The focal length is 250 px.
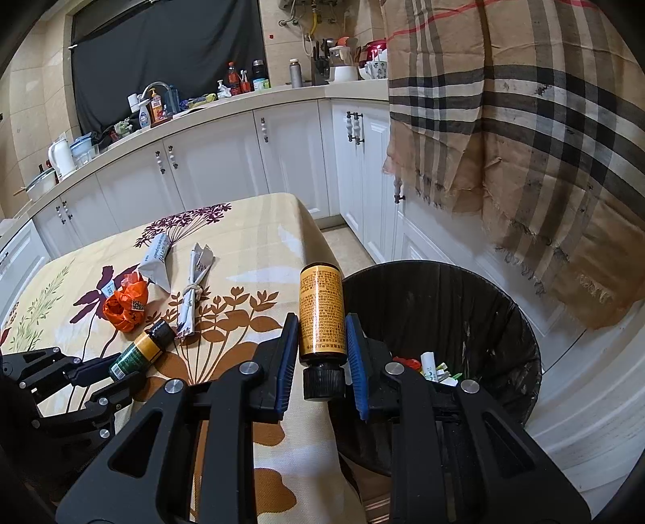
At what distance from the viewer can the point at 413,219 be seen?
25.37 inches

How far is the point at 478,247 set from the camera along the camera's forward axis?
42.2 cm

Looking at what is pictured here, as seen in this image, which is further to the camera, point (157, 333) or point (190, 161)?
point (190, 161)

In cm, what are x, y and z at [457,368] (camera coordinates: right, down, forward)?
(19.4, 15.7, 30.0)

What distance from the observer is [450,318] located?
0.317 meters

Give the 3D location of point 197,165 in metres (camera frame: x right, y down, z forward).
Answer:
(-0.584, -0.437, 0.984)

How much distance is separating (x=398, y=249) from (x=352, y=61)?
1.017m

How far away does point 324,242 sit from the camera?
425mm

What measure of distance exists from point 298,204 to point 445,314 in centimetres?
26.0

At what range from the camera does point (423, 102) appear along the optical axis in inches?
14.02

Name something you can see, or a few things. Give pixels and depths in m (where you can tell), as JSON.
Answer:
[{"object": "black trash bin", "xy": [464, 306], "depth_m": 0.305}, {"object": "orange-labelled brown bottle", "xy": [321, 312], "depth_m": 0.116}, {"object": "plaid cloth", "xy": [524, 141]}]

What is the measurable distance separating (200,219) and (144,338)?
22.4 centimetres

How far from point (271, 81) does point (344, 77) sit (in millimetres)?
551

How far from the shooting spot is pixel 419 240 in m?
0.638

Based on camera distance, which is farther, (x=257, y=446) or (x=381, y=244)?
(x=381, y=244)

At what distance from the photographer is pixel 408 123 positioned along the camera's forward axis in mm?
427

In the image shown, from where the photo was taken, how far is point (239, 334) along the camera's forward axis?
17.5cm

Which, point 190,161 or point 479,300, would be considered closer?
point 479,300
